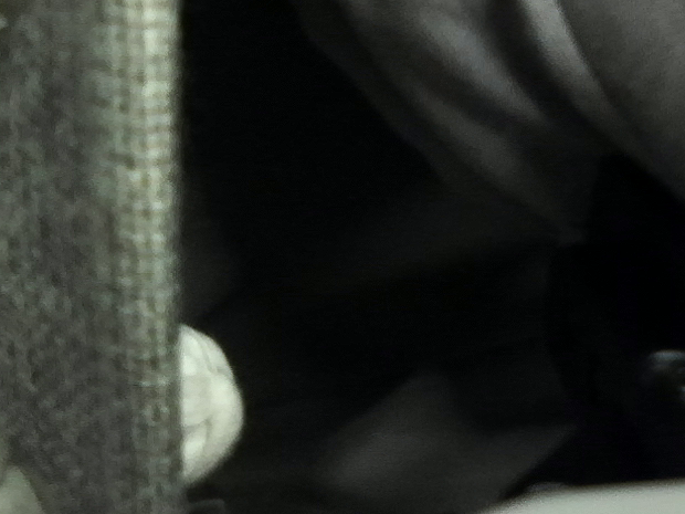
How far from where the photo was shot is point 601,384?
132mm

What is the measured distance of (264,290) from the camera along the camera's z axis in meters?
0.214

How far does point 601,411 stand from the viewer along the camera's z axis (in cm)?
12.7

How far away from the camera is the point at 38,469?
117 mm

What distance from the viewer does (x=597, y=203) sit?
0.500 ft

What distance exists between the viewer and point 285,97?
0.200 metres

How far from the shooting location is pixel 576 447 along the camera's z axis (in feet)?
0.387

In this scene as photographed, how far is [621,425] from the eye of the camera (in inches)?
4.61

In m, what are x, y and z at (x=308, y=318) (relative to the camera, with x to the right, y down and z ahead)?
(-0.007, 0.011, 0.214)

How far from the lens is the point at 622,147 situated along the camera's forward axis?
144mm
